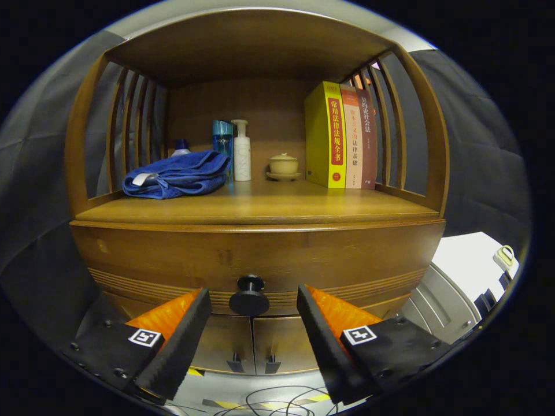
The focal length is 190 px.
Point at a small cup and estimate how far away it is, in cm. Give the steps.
Pixel: (285, 163)
Endpoints: (269, 163), (298, 163)
Size in pixels = 298 − 269 = 29 px
True size ≈ 7.4 cm
Distance from the camera = focal length × true size / size in pixels = 190 × 7.4 / 29 = 48.5 cm
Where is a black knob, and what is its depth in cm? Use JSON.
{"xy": [251, 286], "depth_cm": 19.4}
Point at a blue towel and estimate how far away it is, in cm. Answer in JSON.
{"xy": [189, 172], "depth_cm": 30.2}
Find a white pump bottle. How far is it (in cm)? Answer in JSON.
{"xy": [241, 145], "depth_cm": 48.1}
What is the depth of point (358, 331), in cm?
6.3
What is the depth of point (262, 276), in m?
0.205
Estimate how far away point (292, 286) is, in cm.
21.0
